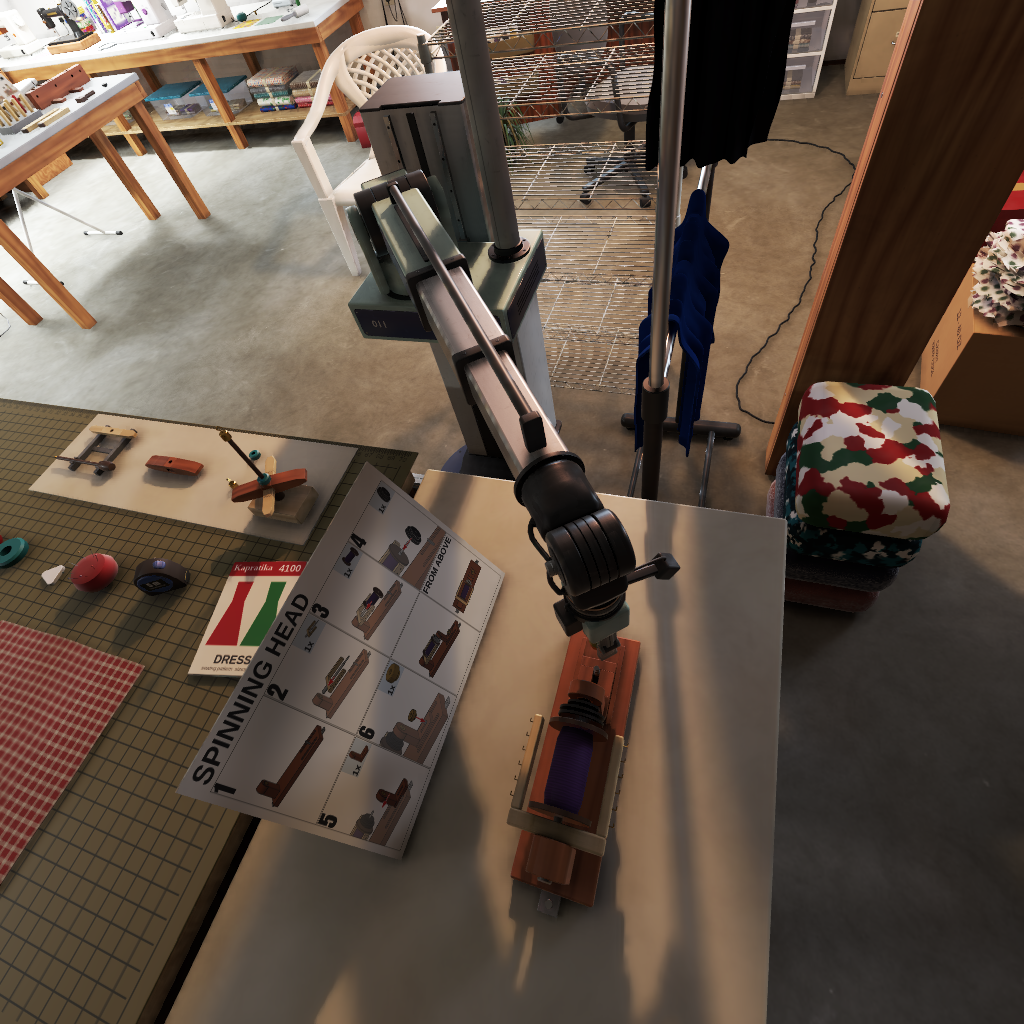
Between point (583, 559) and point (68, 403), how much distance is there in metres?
3.49

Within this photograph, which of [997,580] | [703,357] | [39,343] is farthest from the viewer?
[39,343]

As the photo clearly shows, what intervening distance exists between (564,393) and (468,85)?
147.0 centimetres

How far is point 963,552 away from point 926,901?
3.164 ft

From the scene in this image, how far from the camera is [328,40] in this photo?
4.38 metres

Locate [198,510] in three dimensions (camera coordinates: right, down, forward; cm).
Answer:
(-62.2, -0.3, 107.6)

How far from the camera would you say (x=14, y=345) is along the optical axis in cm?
338.0

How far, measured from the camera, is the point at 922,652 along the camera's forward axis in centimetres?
150.1

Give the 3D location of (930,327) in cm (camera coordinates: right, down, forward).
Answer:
(101.9, -44.9, 132.1)

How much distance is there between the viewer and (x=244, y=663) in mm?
860

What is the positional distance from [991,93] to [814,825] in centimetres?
155.0

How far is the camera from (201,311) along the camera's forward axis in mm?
3220

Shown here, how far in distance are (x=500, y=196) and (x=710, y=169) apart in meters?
0.56

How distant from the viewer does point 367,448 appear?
109.8 cm

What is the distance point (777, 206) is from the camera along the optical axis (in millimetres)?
2812

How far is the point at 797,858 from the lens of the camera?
1294 millimetres

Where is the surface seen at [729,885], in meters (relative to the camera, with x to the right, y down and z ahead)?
(0.250, 0.429, 0.623)

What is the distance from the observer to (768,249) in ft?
8.61

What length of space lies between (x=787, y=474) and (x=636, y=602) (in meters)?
0.89

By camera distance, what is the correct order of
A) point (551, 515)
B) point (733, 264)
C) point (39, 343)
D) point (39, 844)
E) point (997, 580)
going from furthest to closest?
point (39, 343)
point (733, 264)
point (997, 580)
point (39, 844)
point (551, 515)

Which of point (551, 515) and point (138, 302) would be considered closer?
point (551, 515)

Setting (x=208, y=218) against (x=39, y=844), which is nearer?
(x=39, y=844)

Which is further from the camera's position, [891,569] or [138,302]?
[138,302]
